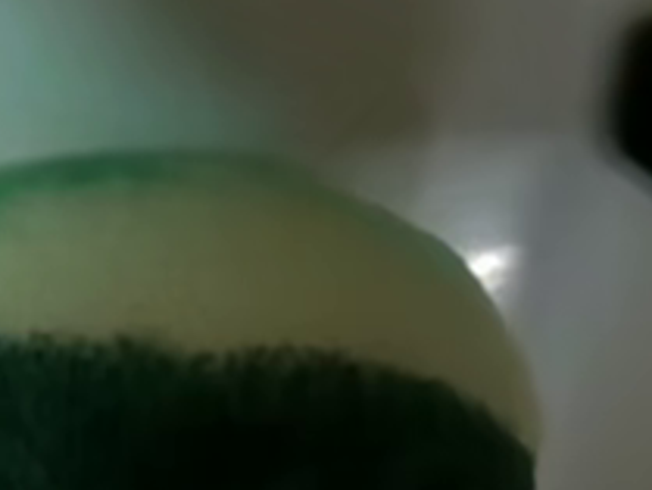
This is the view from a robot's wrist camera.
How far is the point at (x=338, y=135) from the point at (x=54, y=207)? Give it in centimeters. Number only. 3.0
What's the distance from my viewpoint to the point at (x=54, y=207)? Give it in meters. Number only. 0.089
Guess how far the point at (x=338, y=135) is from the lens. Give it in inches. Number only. 4.1
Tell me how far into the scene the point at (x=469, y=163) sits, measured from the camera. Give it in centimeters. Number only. 11.3
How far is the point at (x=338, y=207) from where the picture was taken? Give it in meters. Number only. 0.104
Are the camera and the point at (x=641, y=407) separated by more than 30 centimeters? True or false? False.
